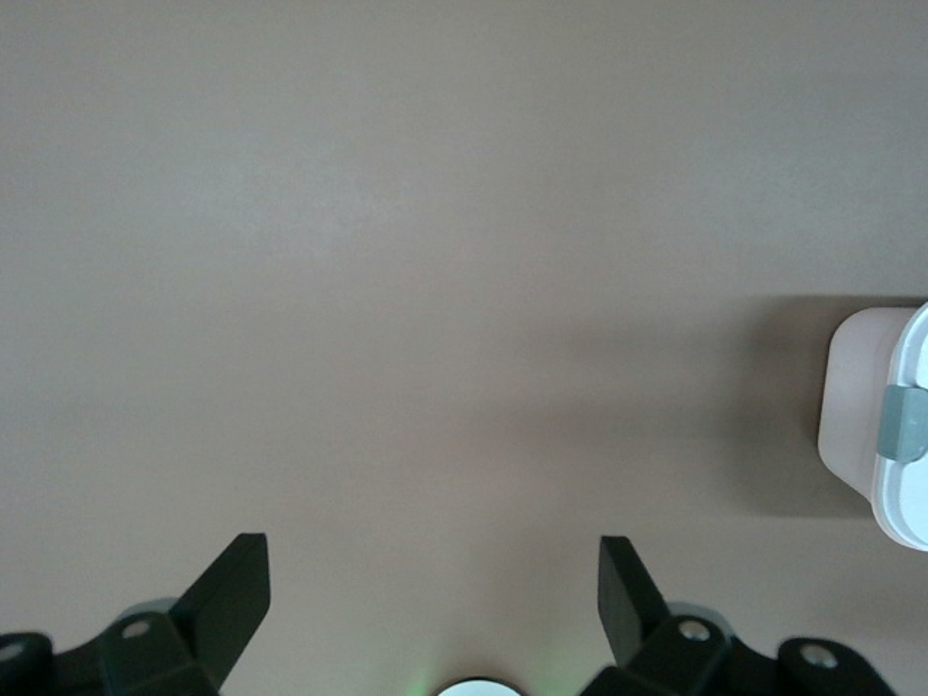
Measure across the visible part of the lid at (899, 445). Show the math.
Physical span: about 18.3 cm
Edges: (899, 338), (899, 543)
Apparent span = 543 - 338 = 205 px
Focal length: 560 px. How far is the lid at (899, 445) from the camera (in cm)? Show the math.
Depth = focal length * physical span / apparent span = 560 * 18.3 / 205 = 50.0 cm
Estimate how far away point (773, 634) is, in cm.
67.0
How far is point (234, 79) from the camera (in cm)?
58.0
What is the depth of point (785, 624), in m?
0.67
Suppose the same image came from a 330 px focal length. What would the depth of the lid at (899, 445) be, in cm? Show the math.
Depth = focal length * physical span / apparent span = 330 * 18.3 / 205 = 29.5 cm
